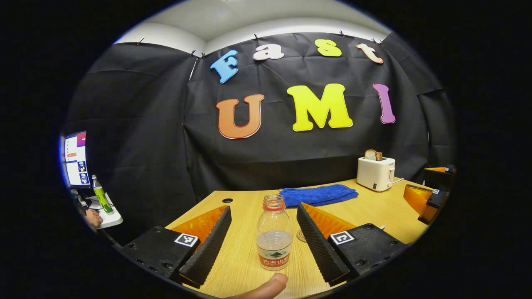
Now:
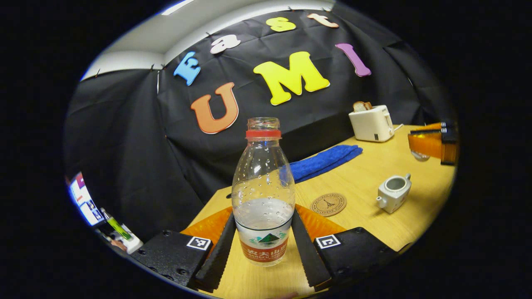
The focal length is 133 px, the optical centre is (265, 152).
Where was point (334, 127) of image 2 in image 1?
[341, 166]
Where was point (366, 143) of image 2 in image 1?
[363, 189]
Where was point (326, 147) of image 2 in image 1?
[327, 182]
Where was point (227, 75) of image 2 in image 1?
[261, 86]
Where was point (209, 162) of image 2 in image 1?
[215, 163]
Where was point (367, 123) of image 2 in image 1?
[371, 171]
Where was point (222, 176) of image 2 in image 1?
[223, 179]
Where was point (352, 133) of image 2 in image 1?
[355, 175]
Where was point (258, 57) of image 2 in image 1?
[295, 78]
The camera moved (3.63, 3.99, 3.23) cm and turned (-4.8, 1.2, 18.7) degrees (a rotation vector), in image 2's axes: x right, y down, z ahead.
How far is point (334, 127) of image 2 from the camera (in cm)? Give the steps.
Same point in image 1: (341, 166)
Lens distortion: too large to triangulate
Depth ≈ 59.1 cm
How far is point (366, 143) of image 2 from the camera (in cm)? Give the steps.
Same point in image 1: (363, 189)
Lens distortion: too large to triangulate
Depth ≈ 47.4 cm
